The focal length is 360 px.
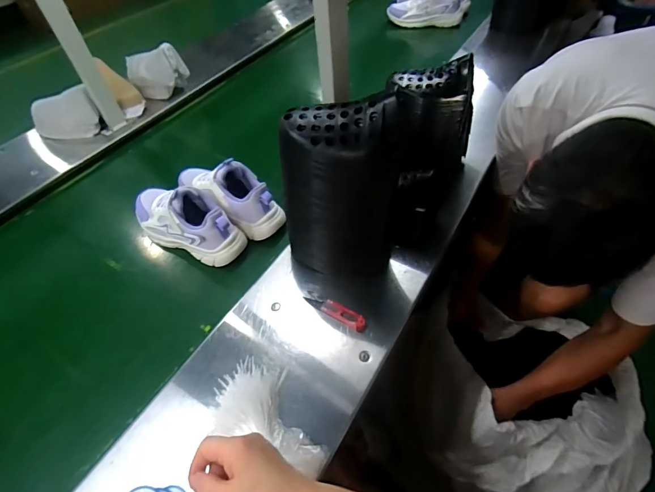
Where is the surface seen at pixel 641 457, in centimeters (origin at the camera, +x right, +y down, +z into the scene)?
(71.7, 48.4, 82.6)

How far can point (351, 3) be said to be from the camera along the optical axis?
4.014ft

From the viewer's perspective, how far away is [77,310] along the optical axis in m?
0.59

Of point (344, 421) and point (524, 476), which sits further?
point (524, 476)

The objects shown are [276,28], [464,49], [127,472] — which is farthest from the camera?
[276,28]

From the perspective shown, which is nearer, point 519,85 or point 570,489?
point 519,85

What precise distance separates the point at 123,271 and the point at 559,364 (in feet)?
2.67

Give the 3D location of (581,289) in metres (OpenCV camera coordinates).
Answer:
(0.511, 0.088, 0.726)

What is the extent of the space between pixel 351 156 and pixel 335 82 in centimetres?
9.8

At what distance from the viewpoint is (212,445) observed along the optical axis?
33.2 centimetres

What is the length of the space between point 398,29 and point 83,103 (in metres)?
0.99

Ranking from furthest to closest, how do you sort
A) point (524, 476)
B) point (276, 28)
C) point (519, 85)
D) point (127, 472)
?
point (276, 28) → point (524, 476) → point (519, 85) → point (127, 472)

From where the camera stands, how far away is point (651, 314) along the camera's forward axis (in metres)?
0.59

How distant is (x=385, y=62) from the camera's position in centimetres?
130.5

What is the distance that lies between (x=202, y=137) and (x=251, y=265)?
546 millimetres

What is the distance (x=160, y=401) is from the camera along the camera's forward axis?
0.47m

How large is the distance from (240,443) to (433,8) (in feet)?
4.26

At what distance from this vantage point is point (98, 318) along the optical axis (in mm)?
582

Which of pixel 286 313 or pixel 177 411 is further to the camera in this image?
pixel 286 313

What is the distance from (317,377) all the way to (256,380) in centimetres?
7.9

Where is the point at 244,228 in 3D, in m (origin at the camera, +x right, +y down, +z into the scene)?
(-0.149, -0.031, 0.646)

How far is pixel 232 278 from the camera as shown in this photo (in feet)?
2.07

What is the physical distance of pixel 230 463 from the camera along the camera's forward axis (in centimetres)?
31.5
